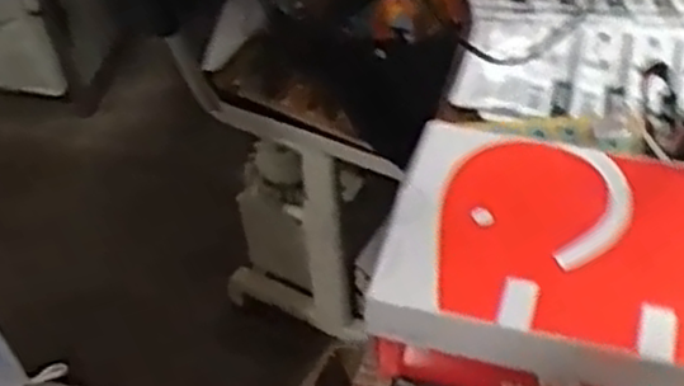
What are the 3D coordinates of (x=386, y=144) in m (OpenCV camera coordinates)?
(0.053, -0.058, 1.143)

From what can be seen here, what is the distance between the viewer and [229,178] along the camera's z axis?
1.85 meters

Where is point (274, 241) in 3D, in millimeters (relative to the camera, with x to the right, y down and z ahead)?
(-98, 72, 1381)

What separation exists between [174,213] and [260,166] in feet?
1.68

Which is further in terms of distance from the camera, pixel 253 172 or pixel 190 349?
pixel 190 349

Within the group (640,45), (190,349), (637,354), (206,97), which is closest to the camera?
(637,354)

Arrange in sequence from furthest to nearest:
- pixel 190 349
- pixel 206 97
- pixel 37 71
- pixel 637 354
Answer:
pixel 37 71 > pixel 190 349 > pixel 206 97 > pixel 637 354

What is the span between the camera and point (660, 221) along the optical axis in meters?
0.60

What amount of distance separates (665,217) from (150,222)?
135.3cm

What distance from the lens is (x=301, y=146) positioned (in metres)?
1.17

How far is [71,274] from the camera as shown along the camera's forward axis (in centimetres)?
174.7

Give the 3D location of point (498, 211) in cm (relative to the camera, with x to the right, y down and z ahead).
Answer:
(10.1, 1.2, 61.3)

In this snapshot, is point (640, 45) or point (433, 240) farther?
point (640, 45)

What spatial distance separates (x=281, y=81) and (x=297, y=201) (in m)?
0.24

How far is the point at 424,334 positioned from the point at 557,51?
352 mm

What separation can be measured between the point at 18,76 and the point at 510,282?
4.885 feet

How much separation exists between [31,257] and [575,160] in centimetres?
134.4

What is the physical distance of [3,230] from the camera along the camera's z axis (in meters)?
1.82

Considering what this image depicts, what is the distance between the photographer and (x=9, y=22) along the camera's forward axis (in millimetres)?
1768

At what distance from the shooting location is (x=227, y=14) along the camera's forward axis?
5.959 feet

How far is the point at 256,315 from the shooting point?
5.088 feet

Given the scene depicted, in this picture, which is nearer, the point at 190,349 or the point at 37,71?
the point at 190,349

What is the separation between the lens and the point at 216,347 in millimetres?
1617
